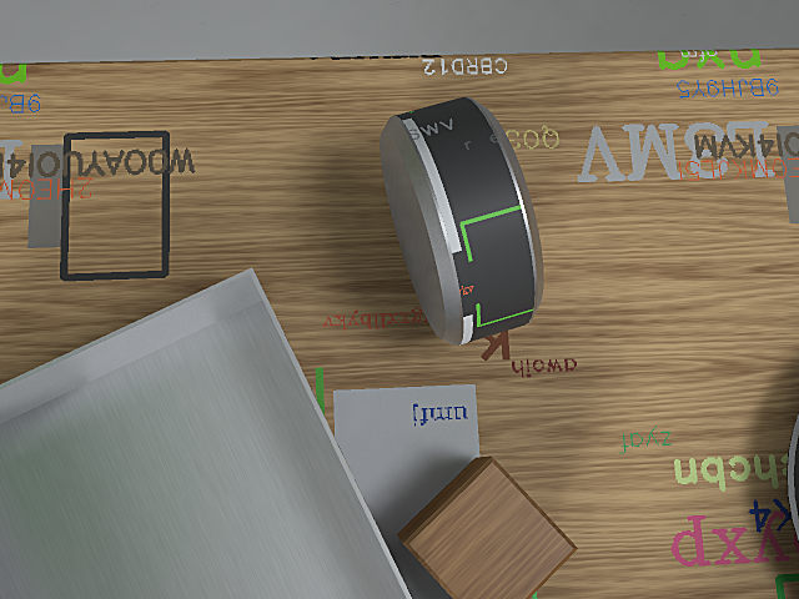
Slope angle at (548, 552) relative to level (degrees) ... 0
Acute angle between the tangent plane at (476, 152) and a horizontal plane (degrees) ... 15
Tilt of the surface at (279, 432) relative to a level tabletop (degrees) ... 0
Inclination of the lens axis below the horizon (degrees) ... 79
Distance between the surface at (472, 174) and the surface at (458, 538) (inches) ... 5
